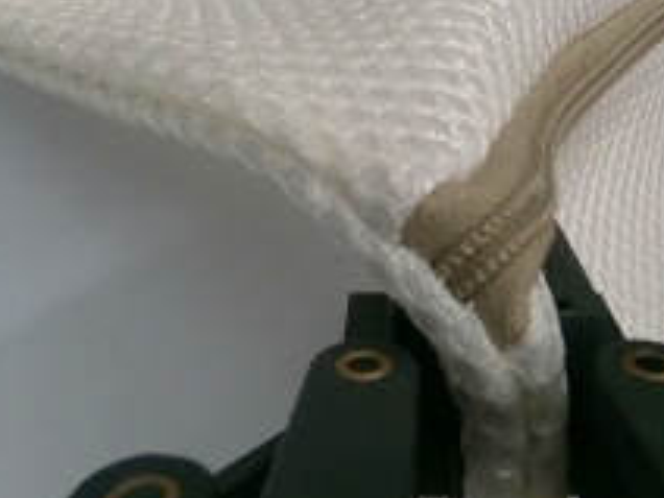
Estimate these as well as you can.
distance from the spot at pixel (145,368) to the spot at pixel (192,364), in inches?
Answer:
0.3 inches or so.
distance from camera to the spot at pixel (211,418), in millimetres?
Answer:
Depth: 112 millimetres.
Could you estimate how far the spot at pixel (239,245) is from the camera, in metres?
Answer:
Its depth is about 0.119 metres.
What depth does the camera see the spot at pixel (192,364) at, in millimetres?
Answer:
About 115 millimetres.
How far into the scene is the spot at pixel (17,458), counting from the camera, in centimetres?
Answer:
Looks like 10.2 centimetres.
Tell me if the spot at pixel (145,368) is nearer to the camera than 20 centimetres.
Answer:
yes
